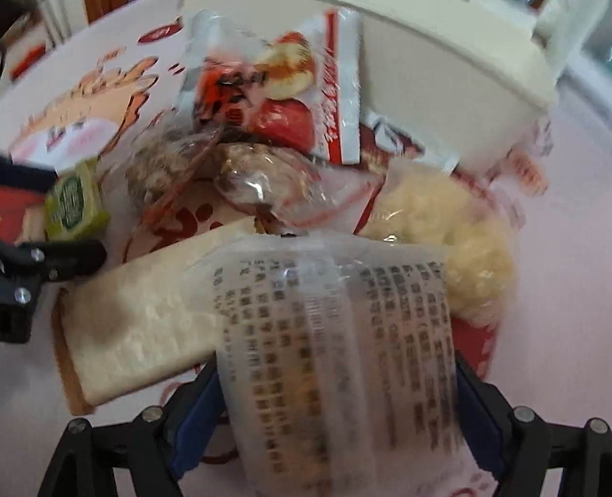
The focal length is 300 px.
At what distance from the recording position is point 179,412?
0.230ft

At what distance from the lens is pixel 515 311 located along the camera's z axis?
0.14m

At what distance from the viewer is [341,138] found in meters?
0.15

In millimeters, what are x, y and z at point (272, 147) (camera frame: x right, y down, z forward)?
(-17, -49, 137)

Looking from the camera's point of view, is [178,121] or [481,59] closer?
[481,59]

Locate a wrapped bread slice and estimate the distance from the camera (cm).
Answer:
(144, 317), 10.9 cm

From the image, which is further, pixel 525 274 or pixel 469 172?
pixel 469 172

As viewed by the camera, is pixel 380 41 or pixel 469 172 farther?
pixel 469 172

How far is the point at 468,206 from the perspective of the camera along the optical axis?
0.415ft

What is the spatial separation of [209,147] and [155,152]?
28 mm

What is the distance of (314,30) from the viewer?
0.413 ft

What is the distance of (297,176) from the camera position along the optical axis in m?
0.13

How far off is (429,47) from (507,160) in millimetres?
135

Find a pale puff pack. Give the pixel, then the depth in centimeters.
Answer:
(462, 230), 12.1 centimeters

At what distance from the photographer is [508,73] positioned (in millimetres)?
103

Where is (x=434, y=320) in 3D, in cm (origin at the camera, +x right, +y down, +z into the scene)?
(4.0, 2.2, 8.4)

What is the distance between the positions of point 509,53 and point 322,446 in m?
0.41

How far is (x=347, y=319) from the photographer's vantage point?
0.263ft

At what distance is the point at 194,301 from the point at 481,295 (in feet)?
0.40
